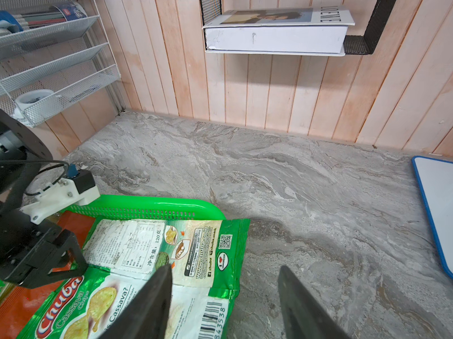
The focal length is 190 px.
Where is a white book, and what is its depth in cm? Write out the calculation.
Pixel: (278, 31)
Edge pixels: (204, 30), (346, 30)
Apparent size = 346 - 204 = 142 px
Actual size ≈ 25.8 cm
Depth = focal length · actual size / apparent size = 190 · 25.8 / 142 = 34.5 cm
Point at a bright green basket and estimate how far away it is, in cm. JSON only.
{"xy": [121, 207], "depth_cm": 35.4}
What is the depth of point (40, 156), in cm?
21.7
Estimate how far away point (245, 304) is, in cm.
31.2
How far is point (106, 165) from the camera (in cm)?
57.9
